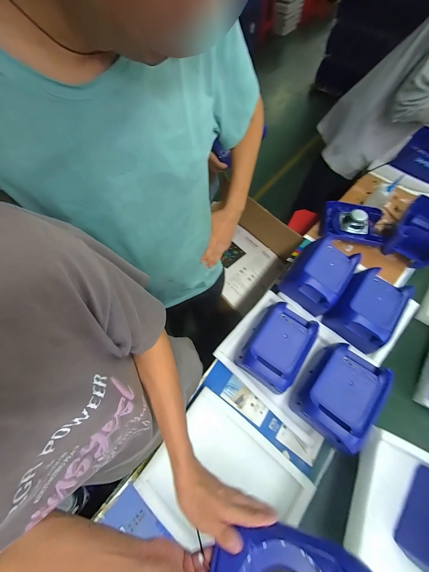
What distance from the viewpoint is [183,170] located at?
360mm

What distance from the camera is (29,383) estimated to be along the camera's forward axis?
0.530 ft

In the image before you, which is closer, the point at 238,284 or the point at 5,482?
the point at 5,482

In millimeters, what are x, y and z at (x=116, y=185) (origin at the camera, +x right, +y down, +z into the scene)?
(-152, -155, 323)

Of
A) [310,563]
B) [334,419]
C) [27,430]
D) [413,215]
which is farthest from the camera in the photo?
[413,215]

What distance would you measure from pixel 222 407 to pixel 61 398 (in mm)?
489

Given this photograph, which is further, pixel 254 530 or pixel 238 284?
pixel 238 284

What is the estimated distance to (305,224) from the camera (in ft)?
4.00

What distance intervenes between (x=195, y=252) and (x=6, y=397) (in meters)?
0.43

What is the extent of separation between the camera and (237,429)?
1.866 ft

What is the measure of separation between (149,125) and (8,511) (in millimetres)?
436

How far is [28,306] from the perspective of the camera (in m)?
0.14

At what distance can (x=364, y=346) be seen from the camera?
2.045 ft

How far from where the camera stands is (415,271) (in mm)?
762

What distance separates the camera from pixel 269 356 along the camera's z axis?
552 millimetres

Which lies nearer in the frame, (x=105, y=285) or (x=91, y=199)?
(x=105, y=285)

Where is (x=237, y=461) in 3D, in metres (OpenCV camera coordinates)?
(0.060, 0.463, 0.550)

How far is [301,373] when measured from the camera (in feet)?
1.95

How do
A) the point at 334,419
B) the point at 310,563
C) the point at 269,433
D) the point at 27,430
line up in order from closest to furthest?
the point at 27,430, the point at 310,563, the point at 334,419, the point at 269,433

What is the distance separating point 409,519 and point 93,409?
2.119 feet

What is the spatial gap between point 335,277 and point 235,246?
1.986 ft

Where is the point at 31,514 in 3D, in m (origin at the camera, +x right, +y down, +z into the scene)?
(-0.201, 0.251, 0.228)

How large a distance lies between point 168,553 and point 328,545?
9.11 inches
